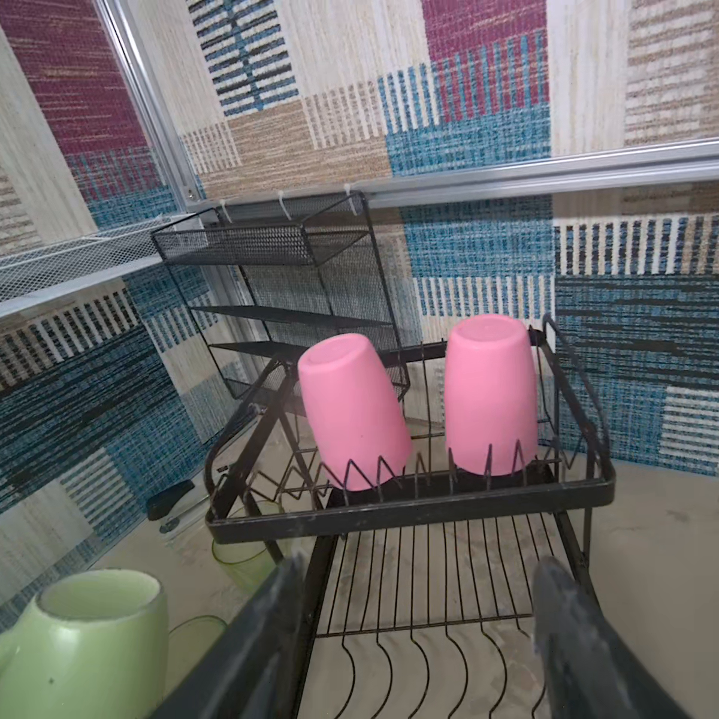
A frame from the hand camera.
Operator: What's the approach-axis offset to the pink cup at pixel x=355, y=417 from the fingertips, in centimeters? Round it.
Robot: Around 20 centimeters.
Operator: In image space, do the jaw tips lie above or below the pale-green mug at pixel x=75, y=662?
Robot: Above.
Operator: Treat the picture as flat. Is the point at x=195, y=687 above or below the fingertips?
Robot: Below.
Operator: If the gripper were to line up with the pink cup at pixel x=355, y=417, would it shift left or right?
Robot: Left.
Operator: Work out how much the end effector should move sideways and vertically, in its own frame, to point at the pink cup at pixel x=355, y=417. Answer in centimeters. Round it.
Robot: Left: 5 centimeters, then down: 9 centimeters.
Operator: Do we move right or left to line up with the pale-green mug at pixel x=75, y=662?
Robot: Left.
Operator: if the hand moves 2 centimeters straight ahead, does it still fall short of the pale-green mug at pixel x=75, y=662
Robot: Yes.
